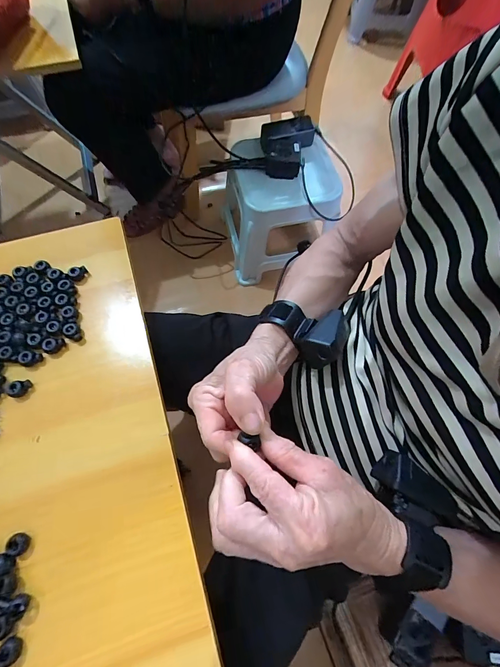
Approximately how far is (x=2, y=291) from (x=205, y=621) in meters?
0.401

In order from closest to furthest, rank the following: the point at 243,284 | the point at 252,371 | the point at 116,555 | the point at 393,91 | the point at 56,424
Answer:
the point at 252,371 → the point at 116,555 → the point at 56,424 → the point at 243,284 → the point at 393,91

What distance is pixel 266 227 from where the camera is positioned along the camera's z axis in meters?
0.793

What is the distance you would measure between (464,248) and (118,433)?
1.106 feet

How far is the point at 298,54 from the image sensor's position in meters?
0.728

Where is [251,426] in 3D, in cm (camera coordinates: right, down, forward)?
(0.1, 6.6, 22.6)

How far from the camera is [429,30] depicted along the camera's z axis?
1044 millimetres

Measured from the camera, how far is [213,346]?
1.504 feet

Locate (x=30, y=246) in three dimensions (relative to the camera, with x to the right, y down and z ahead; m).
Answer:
(-0.290, -0.115, 0.419)

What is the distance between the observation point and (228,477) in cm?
22.1

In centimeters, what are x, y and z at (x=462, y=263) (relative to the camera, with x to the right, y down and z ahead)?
(13.4, -4.4, 20.2)

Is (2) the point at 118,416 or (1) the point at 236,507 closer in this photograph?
(1) the point at 236,507

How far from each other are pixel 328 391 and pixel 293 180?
2.013ft

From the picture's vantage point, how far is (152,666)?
0.820 ft

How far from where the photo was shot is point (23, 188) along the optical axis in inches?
42.50

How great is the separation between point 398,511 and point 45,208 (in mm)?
1263

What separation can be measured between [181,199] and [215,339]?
0.767 metres

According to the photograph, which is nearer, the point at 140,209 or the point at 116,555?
the point at 116,555

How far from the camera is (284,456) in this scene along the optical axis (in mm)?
231

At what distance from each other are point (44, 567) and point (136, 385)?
17.4cm

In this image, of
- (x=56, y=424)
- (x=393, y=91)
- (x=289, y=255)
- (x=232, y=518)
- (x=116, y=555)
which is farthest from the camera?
(x=393, y=91)

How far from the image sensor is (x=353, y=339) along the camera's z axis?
0.334 m

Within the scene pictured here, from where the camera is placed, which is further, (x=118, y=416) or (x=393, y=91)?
(x=393, y=91)
